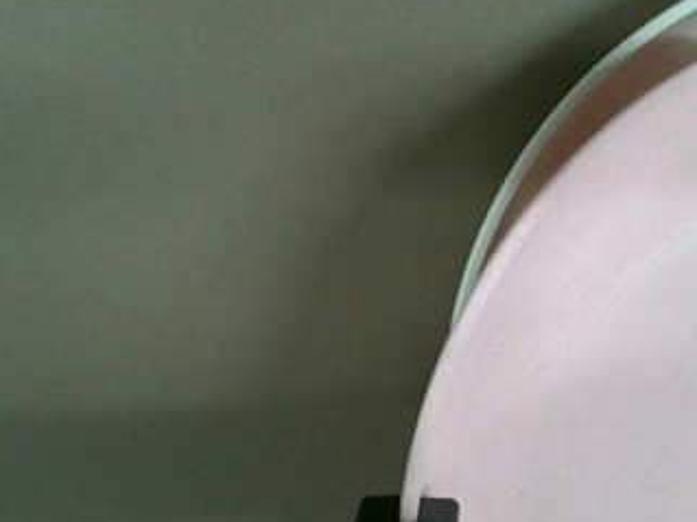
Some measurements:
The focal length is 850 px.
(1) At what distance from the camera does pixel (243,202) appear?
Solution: Looks like 0.200 m.
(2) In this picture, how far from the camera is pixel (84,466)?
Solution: I'd estimate 0.214 m.
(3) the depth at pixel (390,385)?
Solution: Approximately 0.213 m.
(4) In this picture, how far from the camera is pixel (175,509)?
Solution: Estimated at 0.219 m.
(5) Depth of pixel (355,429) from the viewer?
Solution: I'd say 0.216 m.
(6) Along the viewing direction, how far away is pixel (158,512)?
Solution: The depth is 0.219 m.
